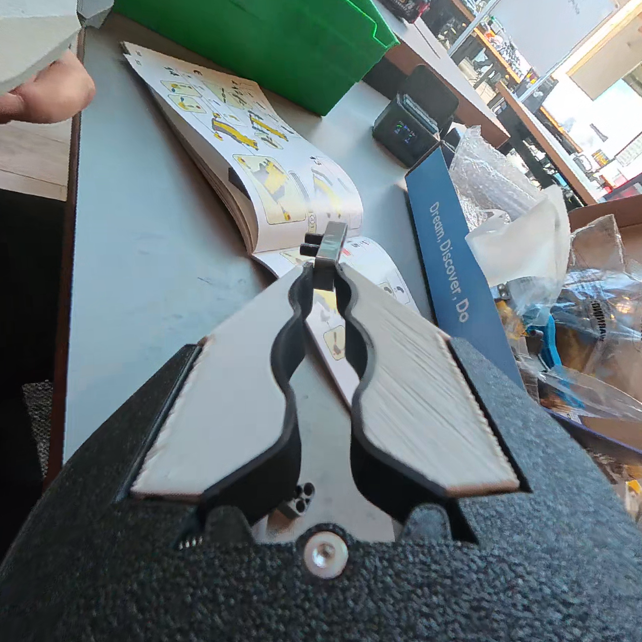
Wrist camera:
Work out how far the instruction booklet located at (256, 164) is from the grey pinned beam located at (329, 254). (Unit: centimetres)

13.4 cm

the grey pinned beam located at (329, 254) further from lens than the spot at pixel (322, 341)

no

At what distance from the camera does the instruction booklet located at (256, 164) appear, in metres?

0.249 m

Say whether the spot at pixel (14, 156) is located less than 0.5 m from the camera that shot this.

no

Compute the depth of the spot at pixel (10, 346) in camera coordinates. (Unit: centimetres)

29.7 cm

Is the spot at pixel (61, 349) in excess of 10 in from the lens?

no

